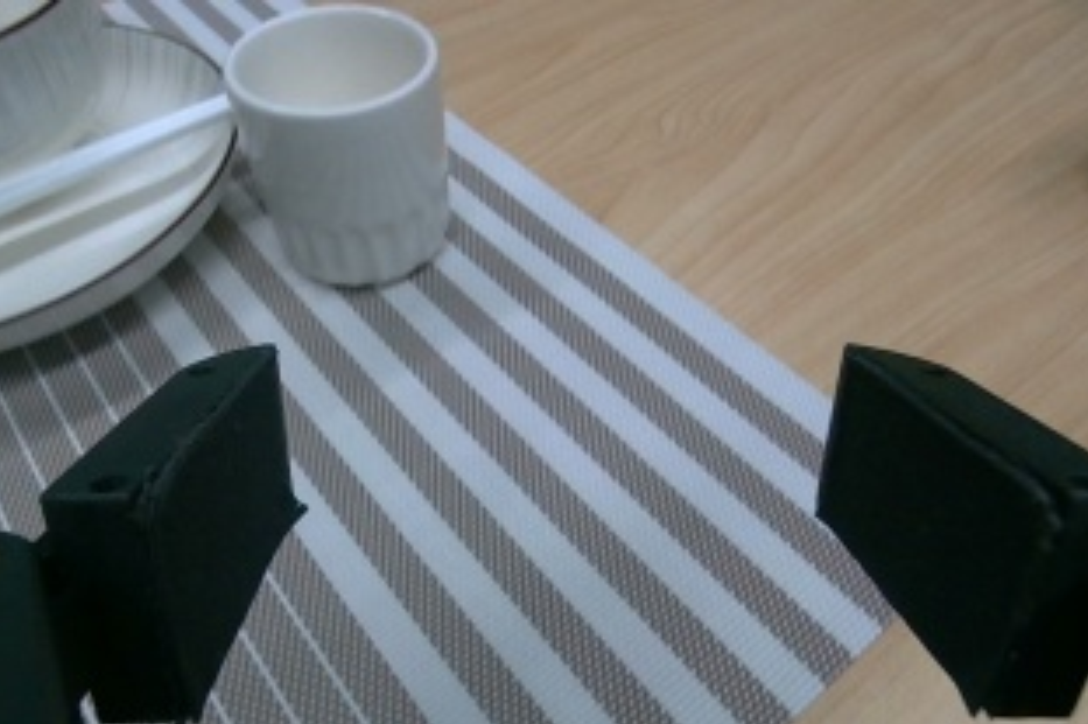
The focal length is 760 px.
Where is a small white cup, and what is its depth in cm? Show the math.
Pixel: (341, 141)
Edges: (242, 155), (445, 138)
Apparent span = √((445 - 242)² + (155 - 138)²) = 204 px
True span ≈ 6.2 cm
Distance from the camera = focal length × true span / apparent span = 760 × 6.2 / 204 = 23.1 cm
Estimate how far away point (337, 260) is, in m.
0.251
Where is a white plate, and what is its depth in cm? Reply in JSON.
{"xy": [33, 264], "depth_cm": 25.2}
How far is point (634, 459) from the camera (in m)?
0.222
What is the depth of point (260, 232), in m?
0.281
